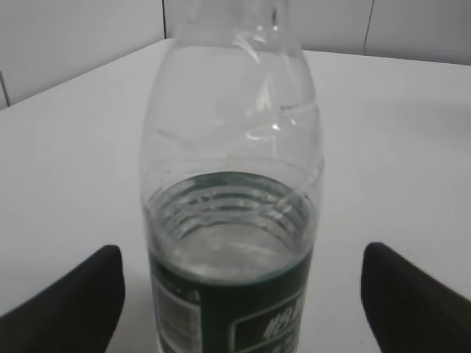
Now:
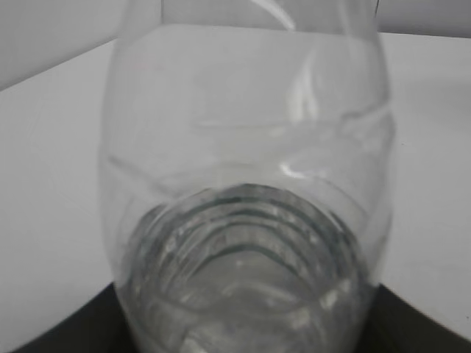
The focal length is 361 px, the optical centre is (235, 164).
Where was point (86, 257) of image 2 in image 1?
[105, 235]
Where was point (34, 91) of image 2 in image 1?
[52, 101]
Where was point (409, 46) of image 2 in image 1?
[391, 69]
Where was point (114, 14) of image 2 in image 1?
[123, 34]
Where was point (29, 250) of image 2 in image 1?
[57, 229]
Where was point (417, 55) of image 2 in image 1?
[397, 77]
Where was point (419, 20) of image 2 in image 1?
[402, 45]
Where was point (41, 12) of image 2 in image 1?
[59, 31]
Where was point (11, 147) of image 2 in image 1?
[35, 148]
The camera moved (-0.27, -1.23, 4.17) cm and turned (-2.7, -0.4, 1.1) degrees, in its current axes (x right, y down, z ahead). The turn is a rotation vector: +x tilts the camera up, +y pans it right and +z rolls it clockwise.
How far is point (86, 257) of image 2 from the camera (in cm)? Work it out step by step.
In image 1: (105, 235)
Lens distortion: small
Corrected for the turn = (105, 235) rotated by (2.7, 0.4, -1.1) degrees = (110, 220)
Shift in y = 220 - 257 = -37 px
Pixels from centre = 220 - 164 = 56 px
Depth = (focal length * move down - pixels from centre * move ahead) / shift = (361 * (-1.23) - 56 * 4.17) / (-37) = (-444.03 - 233.52) / (-37) = -677.55 / (-37) = 18.3 cm
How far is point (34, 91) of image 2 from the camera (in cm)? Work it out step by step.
In image 1: (52, 101)
Lens distortion: small
Corrected for the turn = (52, 101) rotated by (2.7, 0.4, -1.1) degrees = (52, 87)
Shift in x = 52 - 34 = 18 px
Pixels from centre = 52 - 235 = -183 px
Depth = (focal length * move right - pixels from centre * move ahead) / shift = (361 * (-0.27) - (-183) * 4.17) / 18 = (-97.47 - (-763.11)) / 18 = 665.64 / 18 = 37.0 cm
